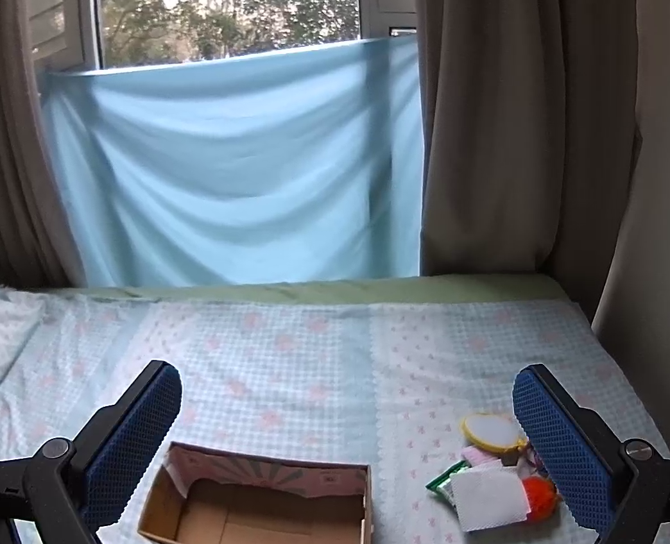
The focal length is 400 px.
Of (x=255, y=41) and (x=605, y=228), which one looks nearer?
(x=605, y=228)

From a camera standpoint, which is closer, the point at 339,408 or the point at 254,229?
the point at 339,408

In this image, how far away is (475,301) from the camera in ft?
3.078

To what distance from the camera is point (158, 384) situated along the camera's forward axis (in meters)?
0.106

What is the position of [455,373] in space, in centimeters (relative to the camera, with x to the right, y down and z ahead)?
(24.2, 20.7, 76.0)

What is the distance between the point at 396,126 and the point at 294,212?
403 millimetres

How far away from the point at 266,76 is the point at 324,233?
0.515 metres

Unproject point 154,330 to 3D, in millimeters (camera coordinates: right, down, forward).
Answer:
(-461, 153, 934)

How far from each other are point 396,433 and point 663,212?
78.8 cm

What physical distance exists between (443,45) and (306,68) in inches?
15.92

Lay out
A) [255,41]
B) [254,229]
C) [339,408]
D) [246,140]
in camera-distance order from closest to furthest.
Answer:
1. [339,408]
2. [255,41]
3. [246,140]
4. [254,229]

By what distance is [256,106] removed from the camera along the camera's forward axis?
1045 mm

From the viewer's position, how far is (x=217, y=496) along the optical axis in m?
0.560

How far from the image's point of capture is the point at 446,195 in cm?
94.9

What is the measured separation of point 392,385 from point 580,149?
2.407 ft

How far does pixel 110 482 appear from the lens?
7.5 centimetres

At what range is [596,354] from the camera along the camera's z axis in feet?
2.390

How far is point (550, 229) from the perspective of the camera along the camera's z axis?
0.936m

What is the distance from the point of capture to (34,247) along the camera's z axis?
1085 mm

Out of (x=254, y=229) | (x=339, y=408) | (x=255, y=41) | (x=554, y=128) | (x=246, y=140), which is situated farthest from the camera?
(x=254, y=229)

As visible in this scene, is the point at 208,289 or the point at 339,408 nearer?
the point at 339,408

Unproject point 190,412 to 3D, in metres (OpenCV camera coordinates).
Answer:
(-0.289, 0.283, 0.723)

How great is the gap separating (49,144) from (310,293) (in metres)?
1.051
